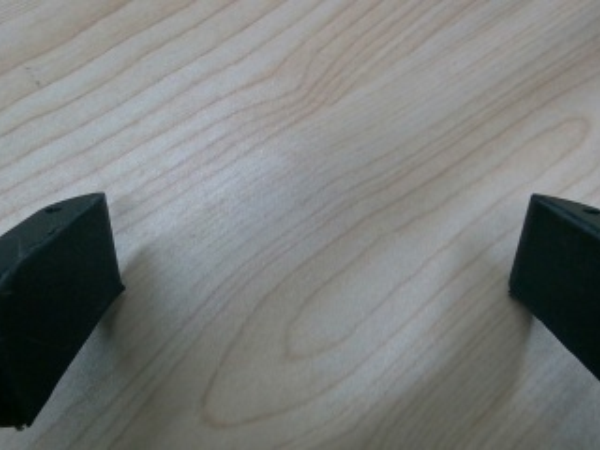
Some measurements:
> What's the depth to the spot at pixel [137, 49] (inches)?
4.8 inches
> Guess how far the table at [295, 141] is from the lens. In inches, please.
4.4 inches
> Estimate the distance between the camera and the spot at pixel [422, 40]. In inches, please.
5.0 inches
